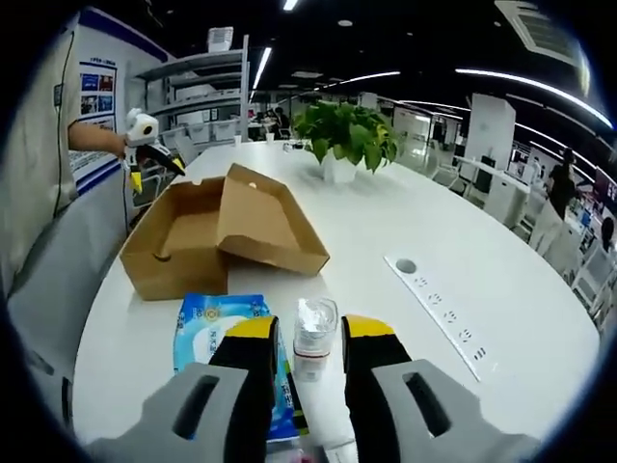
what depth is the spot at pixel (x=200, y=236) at The camera is 389mm from the spot at pixel (x=200, y=236).
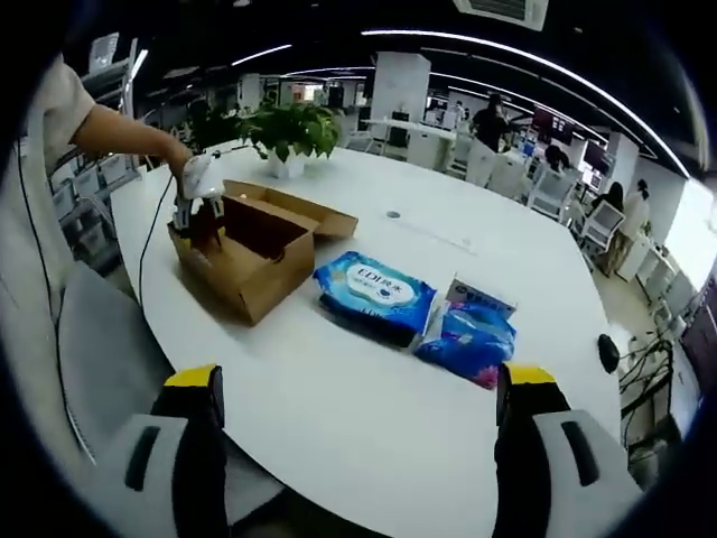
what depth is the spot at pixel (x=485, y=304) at The camera is 329mm from the spot at pixel (x=485, y=304).
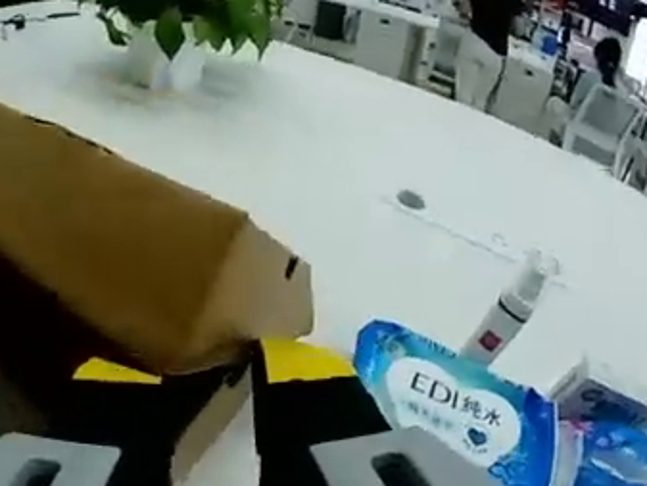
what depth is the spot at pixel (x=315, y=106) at The camera is 701mm from the spot at pixel (x=315, y=106).
